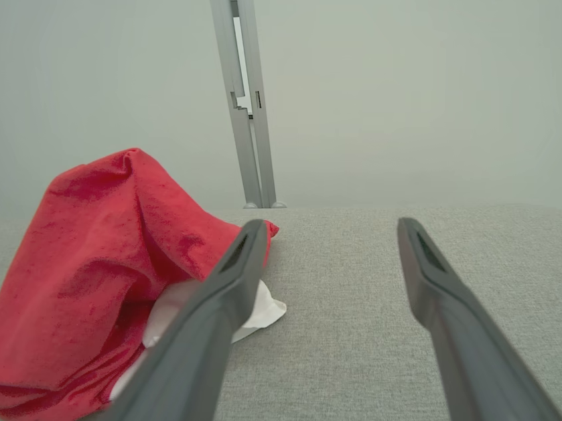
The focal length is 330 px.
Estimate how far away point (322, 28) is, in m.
0.640
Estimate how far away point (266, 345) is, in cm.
25.9
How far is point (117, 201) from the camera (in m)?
0.210
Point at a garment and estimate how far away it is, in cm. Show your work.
Pixel: (121, 238)
Opposite edges: (20, 244), (141, 338)
Size in the image = sqrt((141 - 20)^2 + (338 - 244)^2) = 153 px
True size ≈ 10.3 cm
Depth = focal length * true size / size in the image = 330 * 10.3 / 153 = 22.2 cm
